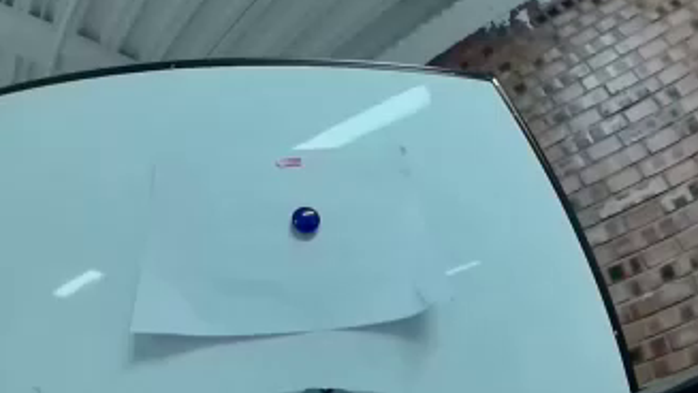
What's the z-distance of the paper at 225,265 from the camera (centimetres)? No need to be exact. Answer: ~30 cm
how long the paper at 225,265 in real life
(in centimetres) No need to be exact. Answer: ~30 cm
